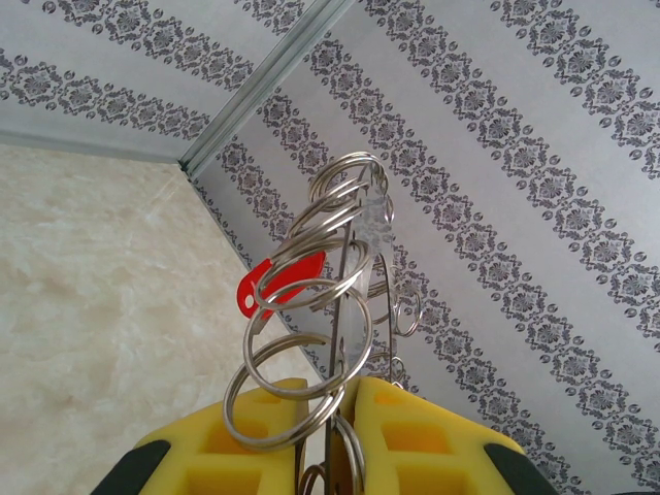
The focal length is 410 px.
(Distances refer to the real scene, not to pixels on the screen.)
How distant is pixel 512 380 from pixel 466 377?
0.070m

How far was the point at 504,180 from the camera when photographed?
62.7 centimetres

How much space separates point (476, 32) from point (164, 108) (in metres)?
0.529

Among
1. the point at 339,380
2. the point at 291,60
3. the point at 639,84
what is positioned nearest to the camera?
the point at 339,380

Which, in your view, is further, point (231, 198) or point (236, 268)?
point (231, 198)

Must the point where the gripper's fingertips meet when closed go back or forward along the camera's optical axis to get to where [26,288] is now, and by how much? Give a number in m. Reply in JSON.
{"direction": "forward", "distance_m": 0.328}

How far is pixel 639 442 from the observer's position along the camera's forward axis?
0.584m

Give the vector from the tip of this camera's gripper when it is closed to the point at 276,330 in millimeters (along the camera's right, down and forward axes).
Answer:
(-81, 103, 608)

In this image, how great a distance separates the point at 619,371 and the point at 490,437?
0.676 meters

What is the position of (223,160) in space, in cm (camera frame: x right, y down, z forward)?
(-20.9, -18.9, 84.8)

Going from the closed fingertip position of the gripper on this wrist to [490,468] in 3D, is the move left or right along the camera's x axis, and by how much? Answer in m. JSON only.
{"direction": "right", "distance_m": 0.023}

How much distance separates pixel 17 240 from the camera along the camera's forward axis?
44.8cm

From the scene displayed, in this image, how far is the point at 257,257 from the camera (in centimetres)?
83.2

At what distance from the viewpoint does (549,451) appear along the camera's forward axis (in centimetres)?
63.5

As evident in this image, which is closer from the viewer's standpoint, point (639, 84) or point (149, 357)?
point (149, 357)

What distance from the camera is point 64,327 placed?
42.6cm

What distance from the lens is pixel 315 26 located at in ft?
2.356

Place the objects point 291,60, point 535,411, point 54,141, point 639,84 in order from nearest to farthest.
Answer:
1. point 639,84
2. point 54,141
3. point 535,411
4. point 291,60

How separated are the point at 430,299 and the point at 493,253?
128 millimetres

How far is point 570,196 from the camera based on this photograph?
591mm

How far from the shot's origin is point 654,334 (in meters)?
0.564

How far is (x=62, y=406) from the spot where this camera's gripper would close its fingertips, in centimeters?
39.3

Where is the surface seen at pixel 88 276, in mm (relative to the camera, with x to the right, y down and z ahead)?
(-284, 31, 487)

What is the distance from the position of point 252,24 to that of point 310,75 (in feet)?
0.450

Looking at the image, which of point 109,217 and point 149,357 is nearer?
point 149,357

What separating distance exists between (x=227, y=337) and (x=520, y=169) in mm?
510

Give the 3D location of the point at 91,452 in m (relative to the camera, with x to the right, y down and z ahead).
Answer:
(-0.215, 0.187, 0.372)
